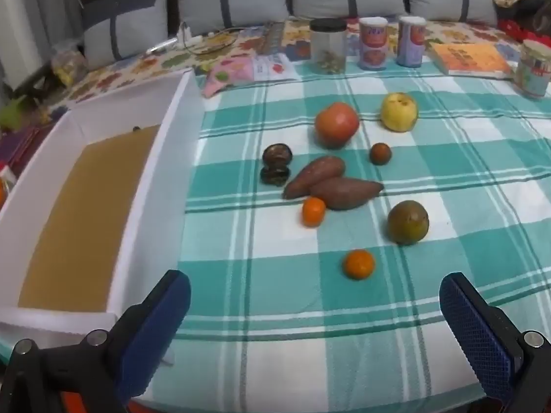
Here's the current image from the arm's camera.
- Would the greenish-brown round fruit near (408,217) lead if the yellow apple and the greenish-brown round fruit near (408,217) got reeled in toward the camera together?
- yes
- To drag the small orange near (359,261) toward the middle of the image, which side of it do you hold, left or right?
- left
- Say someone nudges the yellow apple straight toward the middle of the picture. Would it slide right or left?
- left
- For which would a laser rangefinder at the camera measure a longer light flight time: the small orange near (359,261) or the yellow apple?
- the yellow apple
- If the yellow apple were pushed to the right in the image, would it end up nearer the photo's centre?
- no
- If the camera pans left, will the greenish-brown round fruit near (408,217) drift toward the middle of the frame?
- no
